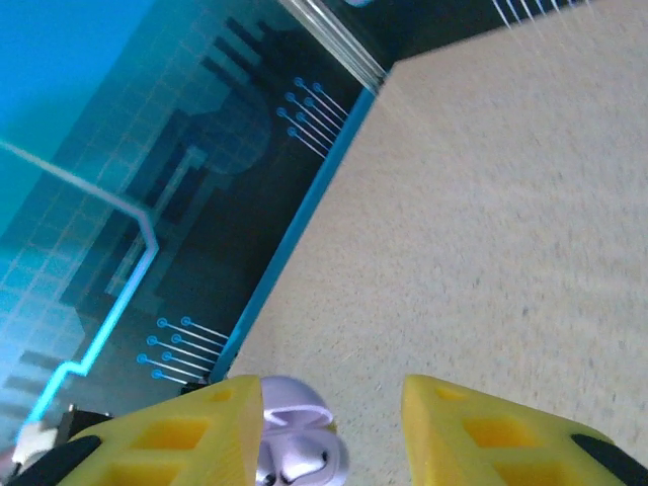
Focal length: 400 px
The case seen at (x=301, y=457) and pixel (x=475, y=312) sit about 0.325 m from each other.
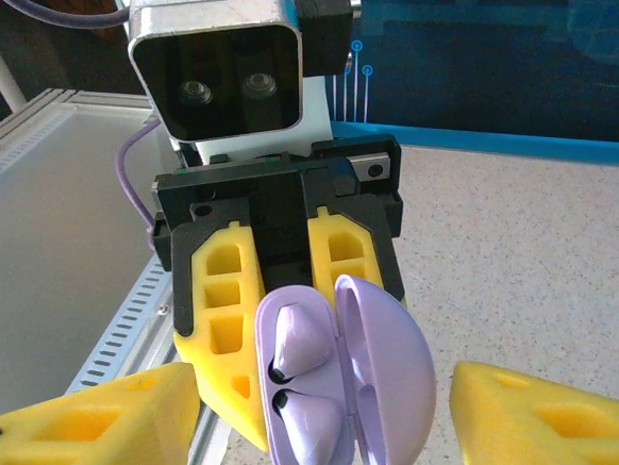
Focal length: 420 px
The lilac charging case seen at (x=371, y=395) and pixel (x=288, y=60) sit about 0.084 m from each other.
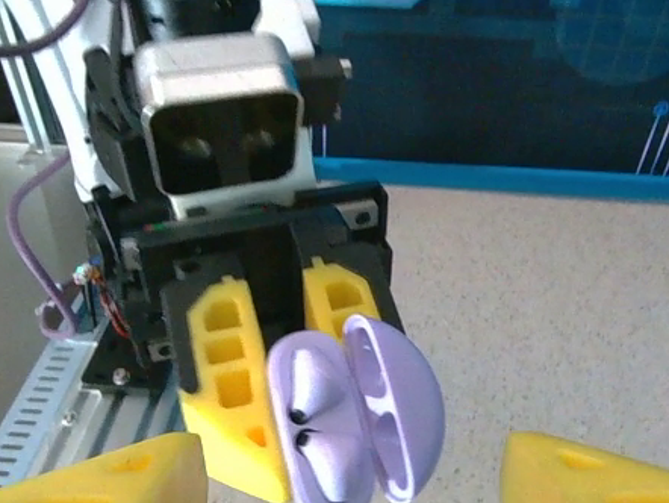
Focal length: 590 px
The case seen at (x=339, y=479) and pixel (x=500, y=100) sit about 0.692 m from each other.
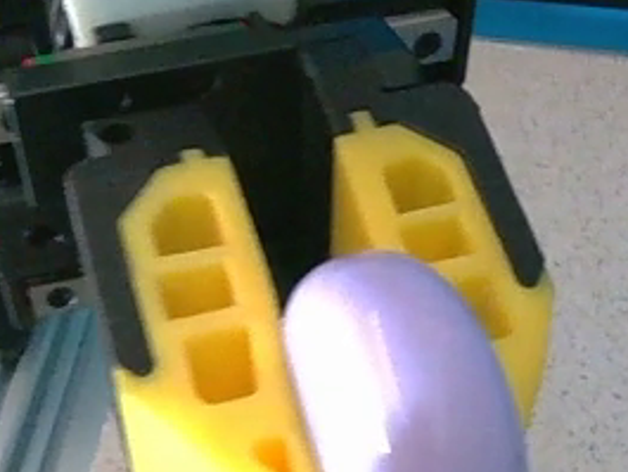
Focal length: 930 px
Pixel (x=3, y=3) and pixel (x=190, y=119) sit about 0.160 m from each other.
